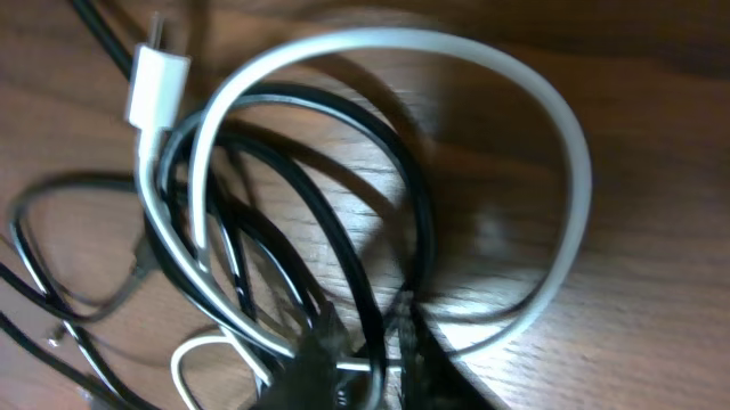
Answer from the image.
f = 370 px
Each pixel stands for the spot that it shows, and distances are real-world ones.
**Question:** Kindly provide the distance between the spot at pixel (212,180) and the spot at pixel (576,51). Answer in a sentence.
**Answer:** In the real scene, the spot at pixel (212,180) and the spot at pixel (576,51) are separated by 3.4 inches, point to point.

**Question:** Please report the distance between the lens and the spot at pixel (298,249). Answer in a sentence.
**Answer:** As far as I can tell, the spot at pixel (298,249) is 4.1 inches from the camera.

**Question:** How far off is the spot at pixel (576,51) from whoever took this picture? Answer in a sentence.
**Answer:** Seen from the camera, the spot at pixel (576,51) lies at a depth of 2.5 inches.

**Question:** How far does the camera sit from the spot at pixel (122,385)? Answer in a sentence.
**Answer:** The spot at pixel (122,385) has a depth from the camera of 7.8 inches.

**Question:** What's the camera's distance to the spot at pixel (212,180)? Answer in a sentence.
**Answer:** The distance from the camera to the spot at pixel (212,180) comes out to 3.9 inches.

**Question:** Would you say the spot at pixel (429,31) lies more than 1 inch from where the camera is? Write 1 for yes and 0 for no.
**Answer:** 1

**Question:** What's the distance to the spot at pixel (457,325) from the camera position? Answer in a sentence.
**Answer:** The z-distance from the camera to the spot at pixel (457,325) is 3.9 inches.

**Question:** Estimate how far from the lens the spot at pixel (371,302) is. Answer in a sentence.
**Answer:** The spot at pixel (371,302) is at a depth of 3.8 inches.

